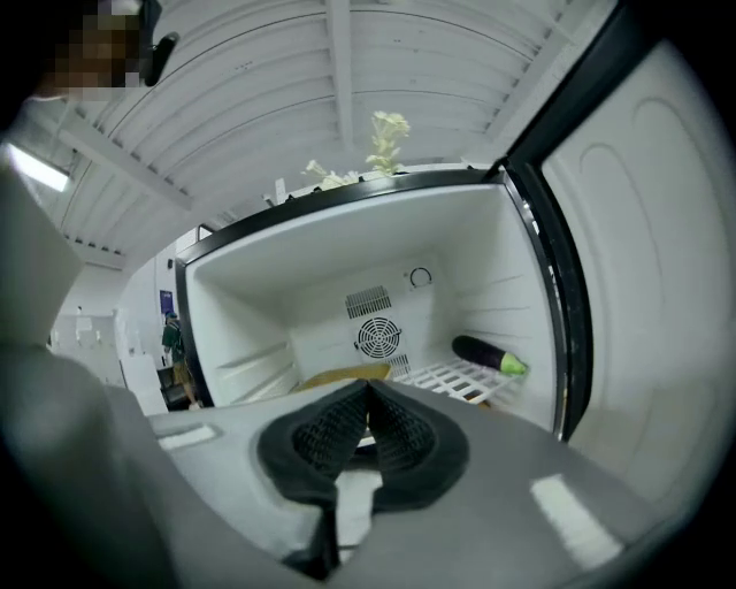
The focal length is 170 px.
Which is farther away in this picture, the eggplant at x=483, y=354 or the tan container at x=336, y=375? That would be the tan container.
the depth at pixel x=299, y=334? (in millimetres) The depth is 333 millimetres.
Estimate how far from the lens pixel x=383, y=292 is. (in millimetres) That's 352 millimetres.
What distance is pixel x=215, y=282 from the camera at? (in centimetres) Its depth is about 16.4 centimetres.
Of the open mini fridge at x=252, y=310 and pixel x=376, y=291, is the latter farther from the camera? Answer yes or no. yes
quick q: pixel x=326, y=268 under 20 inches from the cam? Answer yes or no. yes
